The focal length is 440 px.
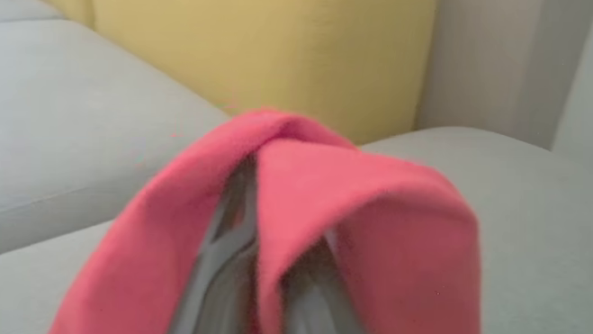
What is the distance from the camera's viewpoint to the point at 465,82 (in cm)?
81.9

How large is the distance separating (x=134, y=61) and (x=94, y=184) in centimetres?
53.8

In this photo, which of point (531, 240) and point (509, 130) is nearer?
point (531, 240)

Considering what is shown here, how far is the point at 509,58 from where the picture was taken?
0.752 metres

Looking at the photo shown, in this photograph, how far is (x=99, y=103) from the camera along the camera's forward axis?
71.1 centimetres

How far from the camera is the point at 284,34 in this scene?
68.2 centimetres

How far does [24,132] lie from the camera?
601 mm

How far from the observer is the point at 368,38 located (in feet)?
2.273

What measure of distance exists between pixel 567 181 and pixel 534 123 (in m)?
0.313

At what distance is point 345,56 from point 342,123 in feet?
0.381

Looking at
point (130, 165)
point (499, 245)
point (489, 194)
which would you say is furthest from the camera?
point (130, 165)

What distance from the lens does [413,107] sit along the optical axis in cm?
86.3

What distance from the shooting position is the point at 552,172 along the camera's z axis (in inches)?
23.16

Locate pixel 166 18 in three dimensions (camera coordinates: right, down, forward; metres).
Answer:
(-0.305, -0.348, 0.985)

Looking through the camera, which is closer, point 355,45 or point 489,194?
point 489,194

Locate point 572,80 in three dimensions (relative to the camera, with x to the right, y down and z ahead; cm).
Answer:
(54.0, -17.0, 88.2)

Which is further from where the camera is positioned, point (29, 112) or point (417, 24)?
point (417, 24)

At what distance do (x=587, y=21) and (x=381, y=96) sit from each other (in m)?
0.414

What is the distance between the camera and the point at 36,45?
1.027 meters

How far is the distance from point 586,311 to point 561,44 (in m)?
0.581

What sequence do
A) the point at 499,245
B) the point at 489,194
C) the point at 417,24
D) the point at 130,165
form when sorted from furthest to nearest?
the point at 417,24
the point at 130,165
the point at 489,194
the point at 499,245

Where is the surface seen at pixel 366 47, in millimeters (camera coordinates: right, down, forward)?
(111, -192, 699)

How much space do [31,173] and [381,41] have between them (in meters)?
0.553
